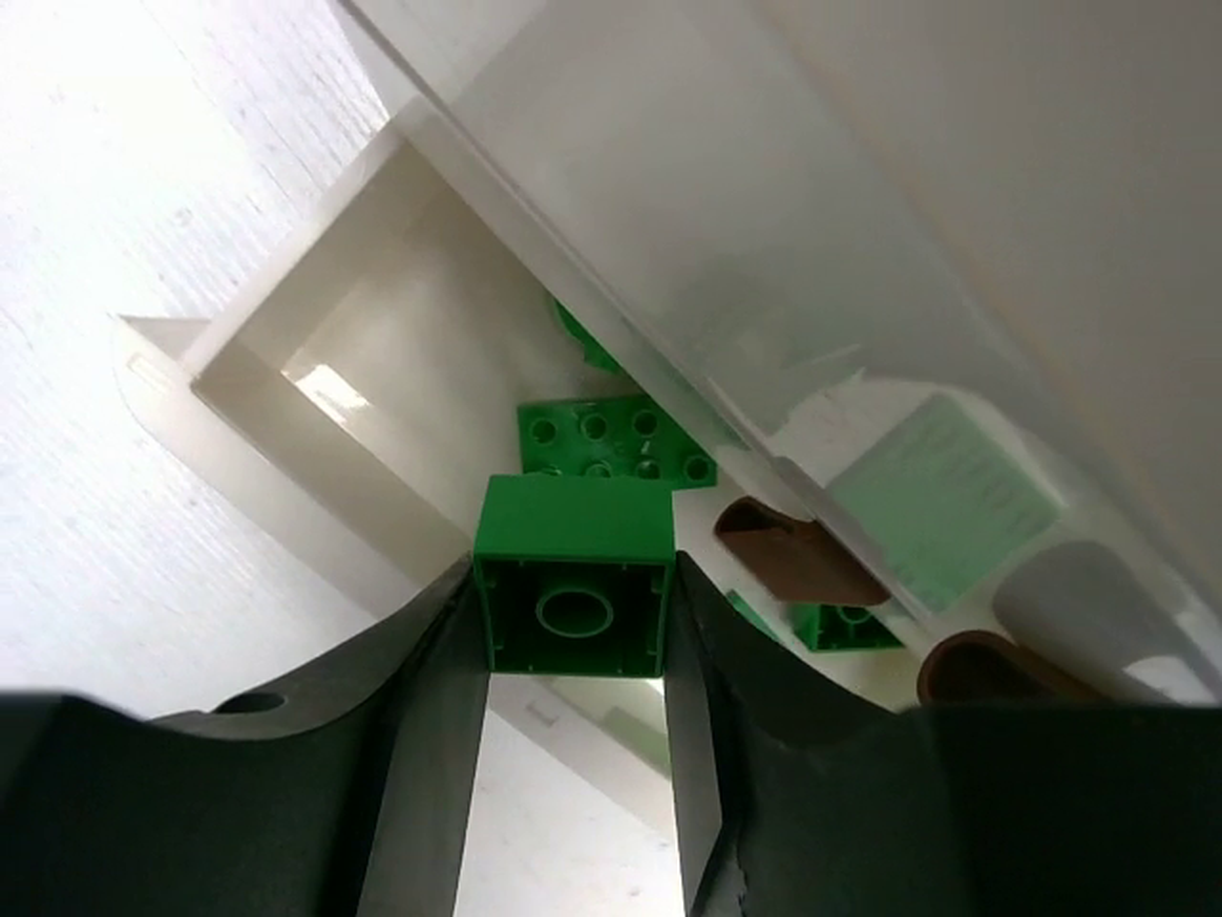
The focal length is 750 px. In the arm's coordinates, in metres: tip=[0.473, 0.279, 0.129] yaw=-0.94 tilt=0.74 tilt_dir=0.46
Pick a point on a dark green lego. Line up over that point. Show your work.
Dark green lego: pixel (575, 553)
Where the gripper would land: (579, 553)
Offset right in the picture ~ -0.003 m
Offset up in the picture ~ 0.006 m
Picture right, in the arm's axes = (cos(yaw), sin(yaw)) = (cos(-0.94), sin(-0.94)) = (0.590, -0.808)
Picture up, in the arm's axes = (-sin(yaw), cos(yaw)) = (0.808, 0.590)
Move = offset right * picture right + offset up * picture up = -0.003 * (0.590, -0.808) + 0.006 * (0.808, 0.590) = (0.003, 0.006) m
Target = tip + move = (0.473, 0.279) + (0.003, 0.006) = (0.476, 0.285) m
Distance to move = sqrt(0.003**2 + 0.006**2) = 0.007 m
Lined up before moving (within 0.02 m)? 0.007 < 0.02, so yes
